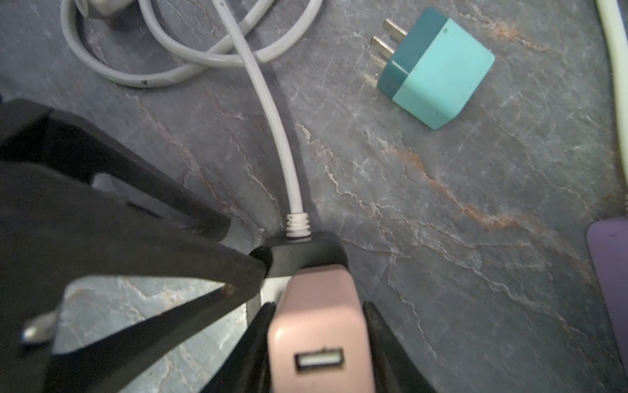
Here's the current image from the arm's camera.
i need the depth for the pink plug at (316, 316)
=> 5.6 cm.
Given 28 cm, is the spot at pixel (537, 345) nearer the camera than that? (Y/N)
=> Y.
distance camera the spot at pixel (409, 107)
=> 13.0 cm.
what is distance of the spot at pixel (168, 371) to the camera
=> 12.8 cm.
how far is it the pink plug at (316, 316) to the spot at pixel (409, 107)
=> 11.9 cm.
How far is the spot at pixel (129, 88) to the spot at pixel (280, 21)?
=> 10.7 cm.
